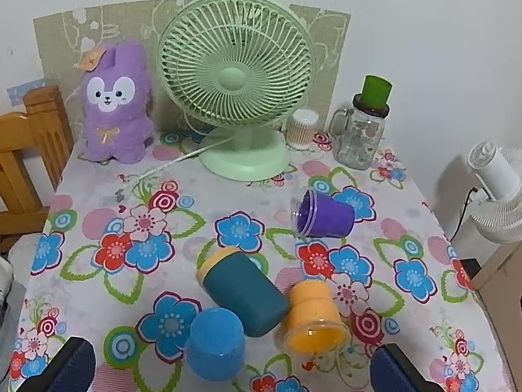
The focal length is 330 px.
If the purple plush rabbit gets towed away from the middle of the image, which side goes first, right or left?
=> Left
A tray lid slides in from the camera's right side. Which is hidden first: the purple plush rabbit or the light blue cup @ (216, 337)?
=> The light blue cup
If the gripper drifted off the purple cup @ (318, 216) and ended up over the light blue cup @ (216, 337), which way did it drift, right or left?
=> Left
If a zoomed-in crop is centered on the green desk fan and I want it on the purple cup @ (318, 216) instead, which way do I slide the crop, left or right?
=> Right
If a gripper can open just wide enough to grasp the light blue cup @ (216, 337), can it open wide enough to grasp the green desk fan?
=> No
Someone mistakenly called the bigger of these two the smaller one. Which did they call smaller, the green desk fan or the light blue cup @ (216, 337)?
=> The green desk fan
